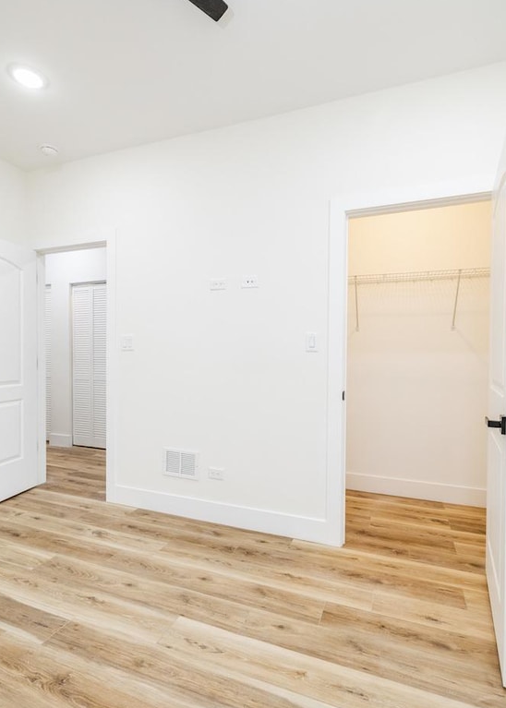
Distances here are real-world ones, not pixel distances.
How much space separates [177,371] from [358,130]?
6.60 ft

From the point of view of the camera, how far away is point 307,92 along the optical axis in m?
2.29

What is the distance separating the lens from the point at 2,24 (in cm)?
180

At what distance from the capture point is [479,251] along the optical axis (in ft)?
9.96

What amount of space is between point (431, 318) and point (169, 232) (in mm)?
2215

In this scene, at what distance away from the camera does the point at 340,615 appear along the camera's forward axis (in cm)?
187

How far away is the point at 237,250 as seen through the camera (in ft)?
8.74

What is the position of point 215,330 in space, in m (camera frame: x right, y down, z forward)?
(-0.27, -0.18, 2.76)

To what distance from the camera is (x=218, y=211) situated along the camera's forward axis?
2.71 metres

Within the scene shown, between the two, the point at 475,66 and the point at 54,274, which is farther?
the point at 54,274

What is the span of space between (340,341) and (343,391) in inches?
12.7

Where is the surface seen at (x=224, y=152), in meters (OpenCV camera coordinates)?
(-0.20, -1.43, 2.68)

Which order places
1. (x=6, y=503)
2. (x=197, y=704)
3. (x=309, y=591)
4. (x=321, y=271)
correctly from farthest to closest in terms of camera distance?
(x=6, y=503) > (x=321, y=271) > (x=309, y=591) > (x=197, y=704)

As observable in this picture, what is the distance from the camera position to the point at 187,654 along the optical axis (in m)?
1.64

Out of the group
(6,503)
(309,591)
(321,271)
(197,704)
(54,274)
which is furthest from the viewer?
(54,274)

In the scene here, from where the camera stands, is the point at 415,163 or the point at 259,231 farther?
the point at 259,231

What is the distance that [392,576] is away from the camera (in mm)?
2169

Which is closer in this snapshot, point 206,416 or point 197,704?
point 197,704

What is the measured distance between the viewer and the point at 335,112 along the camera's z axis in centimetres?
236

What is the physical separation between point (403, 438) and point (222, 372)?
5.55 feet

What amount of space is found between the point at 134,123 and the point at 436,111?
1.96m

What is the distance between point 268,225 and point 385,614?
2246 mm

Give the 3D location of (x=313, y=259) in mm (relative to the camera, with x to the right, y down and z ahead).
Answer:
(387, -608, 2456)
